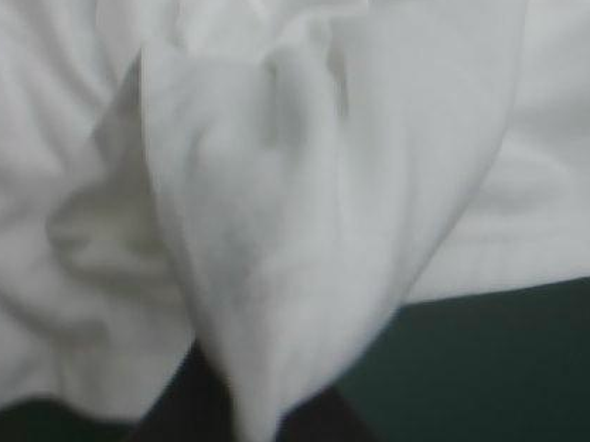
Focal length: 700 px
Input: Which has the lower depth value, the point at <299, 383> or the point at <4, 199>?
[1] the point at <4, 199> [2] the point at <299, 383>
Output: [2]
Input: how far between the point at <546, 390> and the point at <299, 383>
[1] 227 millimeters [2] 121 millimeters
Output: [1]
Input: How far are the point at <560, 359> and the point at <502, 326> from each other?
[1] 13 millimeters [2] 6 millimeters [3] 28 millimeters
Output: [3]
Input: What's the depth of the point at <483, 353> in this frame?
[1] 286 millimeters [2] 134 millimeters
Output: [1]
